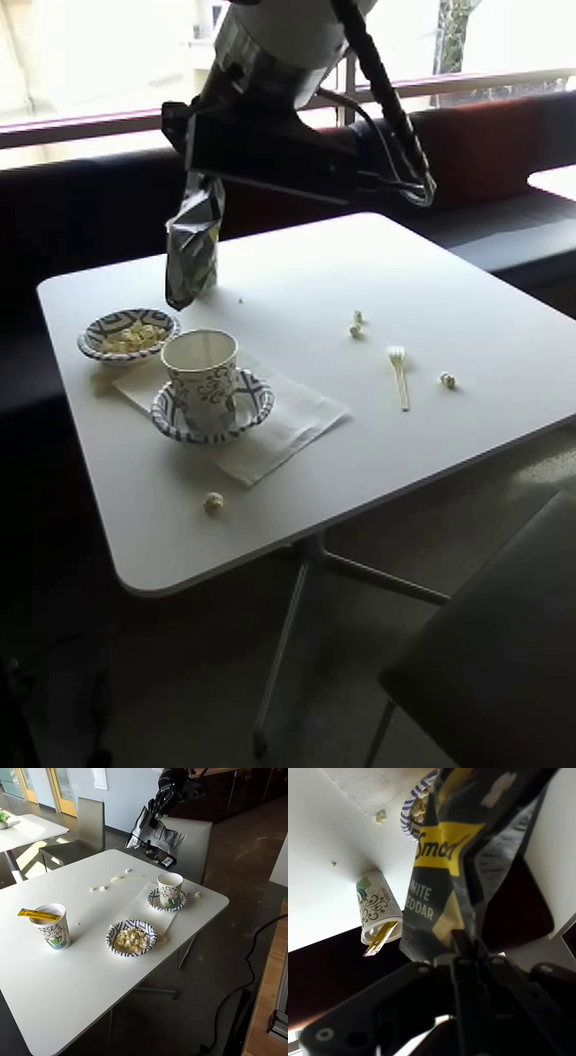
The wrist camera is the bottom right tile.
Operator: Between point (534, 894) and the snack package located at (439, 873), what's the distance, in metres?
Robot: About 1.10 metres.
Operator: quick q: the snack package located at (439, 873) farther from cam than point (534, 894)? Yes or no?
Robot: No.
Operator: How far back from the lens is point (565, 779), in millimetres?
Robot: About 815 millimetres.
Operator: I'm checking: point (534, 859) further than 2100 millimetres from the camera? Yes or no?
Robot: No.
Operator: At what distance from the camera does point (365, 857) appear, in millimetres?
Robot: About 519 millimetres.
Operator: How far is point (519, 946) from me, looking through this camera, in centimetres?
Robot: About 120 centimetres.
